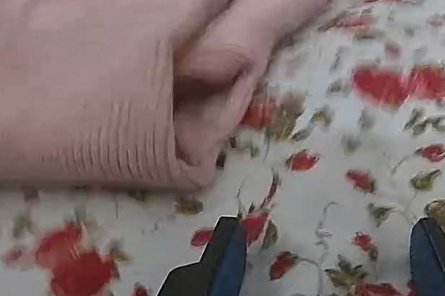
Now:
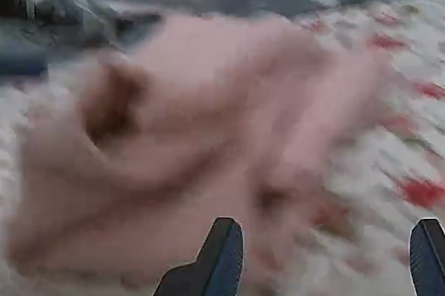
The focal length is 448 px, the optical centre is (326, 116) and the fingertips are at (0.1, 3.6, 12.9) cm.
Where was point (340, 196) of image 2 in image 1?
[281, 93]
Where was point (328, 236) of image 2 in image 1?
[264, 138]
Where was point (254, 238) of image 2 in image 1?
[178, 138]
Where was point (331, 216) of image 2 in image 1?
[269, 114]
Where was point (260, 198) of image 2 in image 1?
[186, 90]
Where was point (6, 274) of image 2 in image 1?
out of view
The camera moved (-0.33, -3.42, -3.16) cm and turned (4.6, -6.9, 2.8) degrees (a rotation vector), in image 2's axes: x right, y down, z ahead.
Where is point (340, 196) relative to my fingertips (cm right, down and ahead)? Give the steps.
Match in image 1: (281, 93)
Lens distortion: small
Corrected for the turn = (281, 93) rotated by (-4.6, 6.9, -2.8) degrees = (335, 130)
Parallax in y = 130 - 196 = -66 px
Pixels from centre = 130 - 116 = 14 px
Depth = (focal length * move down - pixels from centre * move ahead) / parallax = (448 * (-3.42) - 14 * (-3.16)) / (-66) = (-1532.16 - (-44.24)) / (-66) = -1487.92 / (-66) = 22.5 cm
Right of the camera = (x - centre x) * depth / focal length = (340 - 326) * 22.5 / 448 = 0.7 cm
Down from the camera = (y - centre y) * depth / focal length = (196 - 116) * 22.5 / 448 = 4.0 cm
From the fingertips = (right, down, depth) - fingertips = (0.7, 4.0, 22.5) - (0.1, 3.6, 12.9) = (0.6, 0.4, 9.6) cm
Between the fingers? no
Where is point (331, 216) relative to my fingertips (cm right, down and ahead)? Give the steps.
Match in image 1: (269, 114)
Lens distortion: small
Corrected for the turn = (269, 114) rotated by (-4.6, 6.9, -2.8) degrees = (324, 151)
Parallax in y = 151 - 216 = -65 px
Pixels from centre = 151 - 116 = 35 px
Depth = (focal length * move down - pixels from centre * move ahead) / parallax = (448 * (-3.42) - 35 * (-3.16)) / (-65) = (-1532.16 - (-110.6)) / (-65) = -1421.56 / (-65) = 21.9 cm
Right of the camera = (x - centre x) * depth / focal length = (331 - 326) * 21.9 / 448 = 0.2 cm
Down from the camera = (y - centre y) * depth / focal length = (216 - 116) * 21.9 / 448 = 4.9 cm
From the fingertips = (right, down, depth) - fingertips = (0.2, 4.9, 21.9) - (0.1, 3.6, 12.9) = (0.1, 1.3, 9.0) cm
Between the fingers? no
